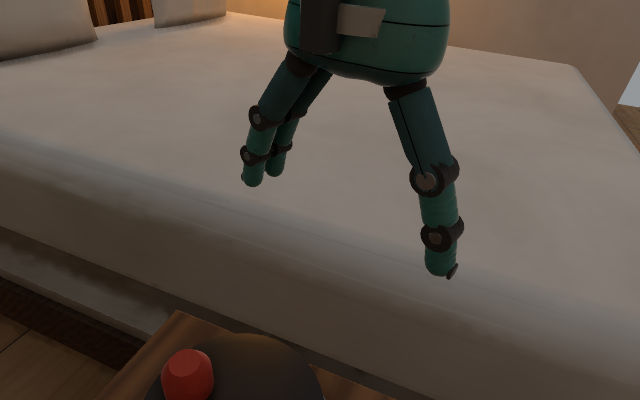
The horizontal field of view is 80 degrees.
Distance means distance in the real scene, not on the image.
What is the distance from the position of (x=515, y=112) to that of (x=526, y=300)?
0.832 metres

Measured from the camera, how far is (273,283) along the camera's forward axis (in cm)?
65.9

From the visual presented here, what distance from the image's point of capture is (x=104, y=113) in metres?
0.938

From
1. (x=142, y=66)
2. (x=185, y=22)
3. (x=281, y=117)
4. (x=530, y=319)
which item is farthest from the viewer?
(x=185, y=22)

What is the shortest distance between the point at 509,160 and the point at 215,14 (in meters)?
1.819

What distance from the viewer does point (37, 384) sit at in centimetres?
104.3

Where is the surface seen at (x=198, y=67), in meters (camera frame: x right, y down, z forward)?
(-0.420, -0.458, 1.322)

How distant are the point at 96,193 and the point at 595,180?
1.047m

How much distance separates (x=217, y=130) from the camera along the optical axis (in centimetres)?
90.8

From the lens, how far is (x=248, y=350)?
0.234 meters

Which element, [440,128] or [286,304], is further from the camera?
[286,304]

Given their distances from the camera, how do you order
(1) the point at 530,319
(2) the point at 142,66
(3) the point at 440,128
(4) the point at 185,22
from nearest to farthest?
(3) the point at 440,128 → (1) the point at 530,319 → (2) the point at 142,66 → (4) the point at 185,22

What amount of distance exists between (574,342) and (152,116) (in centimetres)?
95.9

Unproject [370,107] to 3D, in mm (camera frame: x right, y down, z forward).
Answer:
(149, -272, 1124)

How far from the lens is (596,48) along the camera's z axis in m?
2.649

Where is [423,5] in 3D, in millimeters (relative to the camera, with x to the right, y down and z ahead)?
(44, -83, 163)

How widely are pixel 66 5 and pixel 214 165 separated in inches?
40.67

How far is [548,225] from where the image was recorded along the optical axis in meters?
0.686

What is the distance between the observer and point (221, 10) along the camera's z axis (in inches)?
83.78

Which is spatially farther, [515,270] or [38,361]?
[38,361]

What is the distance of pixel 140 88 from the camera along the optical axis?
3.622ft

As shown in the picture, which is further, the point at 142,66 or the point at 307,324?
the point at 142,66

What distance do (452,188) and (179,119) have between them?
0.873m
